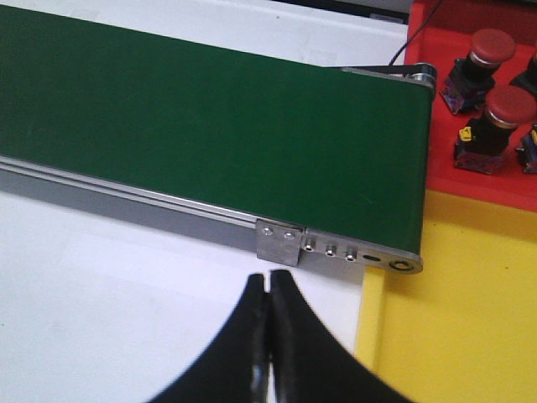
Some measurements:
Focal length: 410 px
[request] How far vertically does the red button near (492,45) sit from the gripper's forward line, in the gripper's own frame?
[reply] 6.3 cm up
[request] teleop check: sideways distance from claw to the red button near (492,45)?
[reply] 18.9 cm to the right
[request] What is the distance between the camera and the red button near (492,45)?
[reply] Around 35.7 cm
